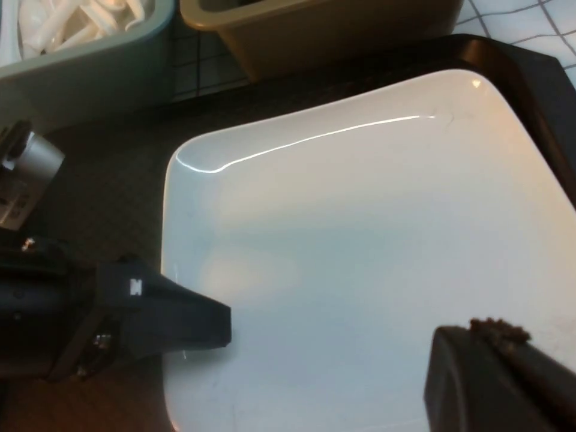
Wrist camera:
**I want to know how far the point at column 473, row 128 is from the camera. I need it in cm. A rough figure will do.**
Depth: 38 cm.

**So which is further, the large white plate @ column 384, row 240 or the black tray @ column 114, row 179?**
Looks like the black tray.

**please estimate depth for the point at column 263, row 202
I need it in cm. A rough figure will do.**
The camera is 39 cm from the point at column 263, row 202.

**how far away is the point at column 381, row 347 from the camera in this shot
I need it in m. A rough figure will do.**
Close to 0.31 m.

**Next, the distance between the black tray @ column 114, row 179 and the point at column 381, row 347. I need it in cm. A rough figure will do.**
Looks like 26 cm.

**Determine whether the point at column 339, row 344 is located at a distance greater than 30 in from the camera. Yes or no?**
no

